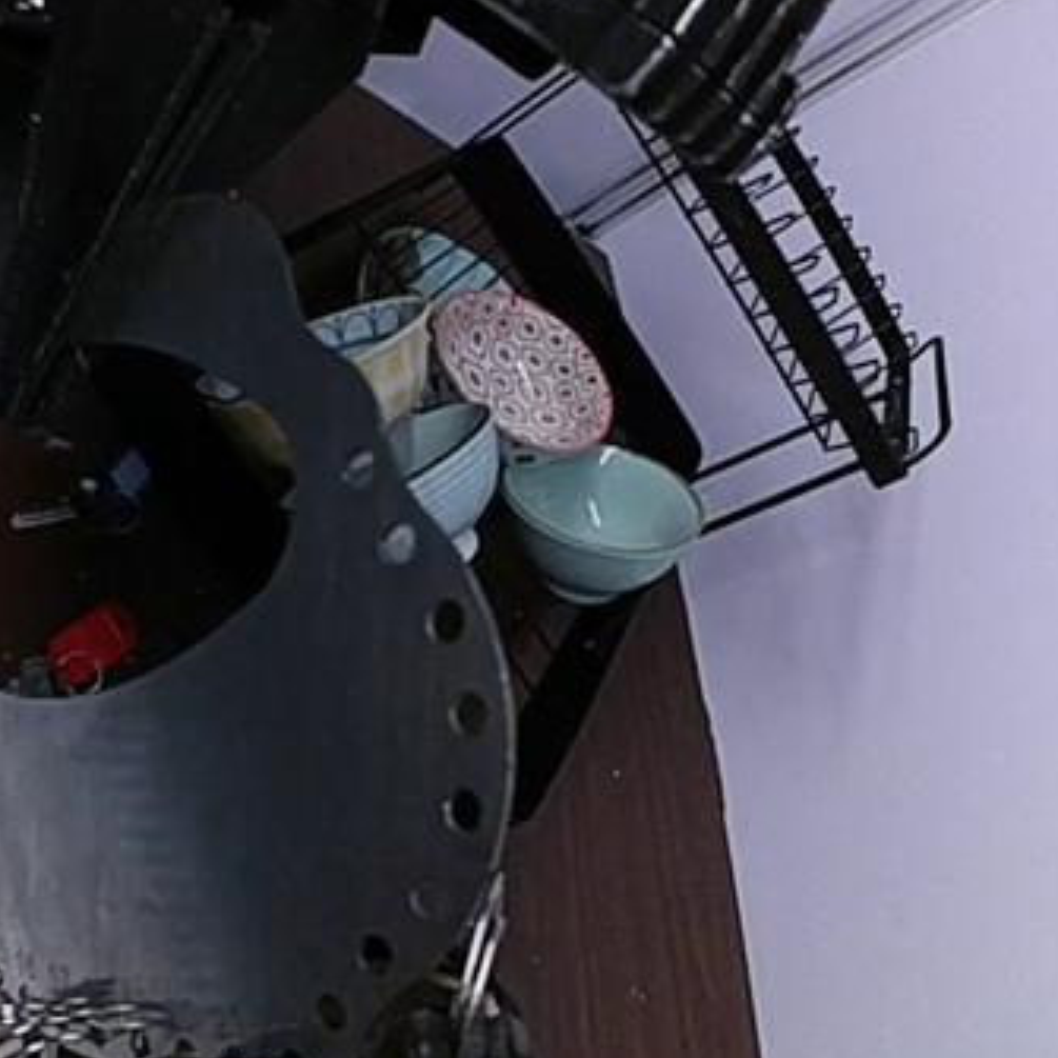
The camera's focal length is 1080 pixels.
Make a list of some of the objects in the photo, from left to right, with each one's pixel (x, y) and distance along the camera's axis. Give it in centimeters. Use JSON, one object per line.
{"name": "red key tag", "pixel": [102, 639], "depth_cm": 42.4}
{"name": "metal keyring", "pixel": [121, 513], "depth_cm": 45.9}
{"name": "yellow white bowl", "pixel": [386, 339], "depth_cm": 44.8}
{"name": "light blue bowl", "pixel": [402, 260], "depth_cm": 66.4}
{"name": "light blue bowl", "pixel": [450, 459], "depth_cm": 45.7}
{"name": "red patterned bowl", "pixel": [503, 352], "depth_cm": 62.3}
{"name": "light blue bowl", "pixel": [598, 525], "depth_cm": 63.4}
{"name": "black dish rack", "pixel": [873, 399], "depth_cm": 64.3}

